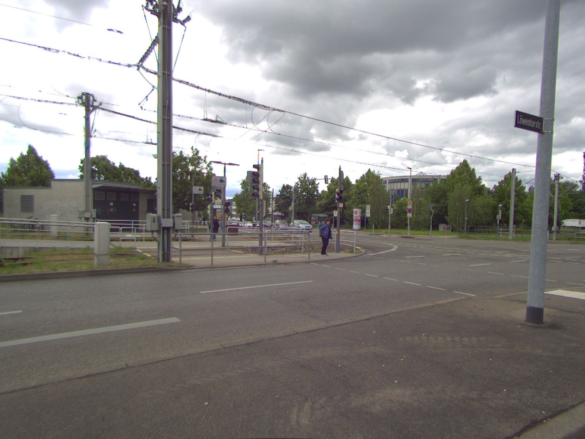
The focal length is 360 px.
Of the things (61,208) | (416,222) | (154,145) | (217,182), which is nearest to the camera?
(154,145)

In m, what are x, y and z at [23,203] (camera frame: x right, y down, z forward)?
(-21.20, -1.23, 27.60)

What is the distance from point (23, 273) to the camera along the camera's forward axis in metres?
8.12

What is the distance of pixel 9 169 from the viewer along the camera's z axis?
39.2m

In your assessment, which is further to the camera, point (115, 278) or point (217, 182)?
point (217, 182)

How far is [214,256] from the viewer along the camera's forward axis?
12845 millimetres

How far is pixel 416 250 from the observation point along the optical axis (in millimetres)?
18669

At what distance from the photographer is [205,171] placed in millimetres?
30888

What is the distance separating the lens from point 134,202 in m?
31.0

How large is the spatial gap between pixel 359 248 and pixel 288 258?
20.5 feet

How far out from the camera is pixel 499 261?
14.0 meters

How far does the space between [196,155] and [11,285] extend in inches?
1066

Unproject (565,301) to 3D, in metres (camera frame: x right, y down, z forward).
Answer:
(5.16, 1.49, 7.01)

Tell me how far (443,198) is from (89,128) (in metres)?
58.3

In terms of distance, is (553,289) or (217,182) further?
(217,182)

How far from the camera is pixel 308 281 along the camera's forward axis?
27.9 feet

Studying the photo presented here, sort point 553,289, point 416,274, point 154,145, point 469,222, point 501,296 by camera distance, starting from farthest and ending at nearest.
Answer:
point 469,222 > point 154,145 > point 416,274 > point 553,289 > point 501,296

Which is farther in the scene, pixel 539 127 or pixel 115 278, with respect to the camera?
pixel 115 278

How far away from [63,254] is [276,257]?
298 inches

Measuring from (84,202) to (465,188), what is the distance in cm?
5369

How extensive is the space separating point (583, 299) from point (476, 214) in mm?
56411

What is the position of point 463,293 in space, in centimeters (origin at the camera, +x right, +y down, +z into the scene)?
(325, 136, 697)

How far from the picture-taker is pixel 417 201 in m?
56.7
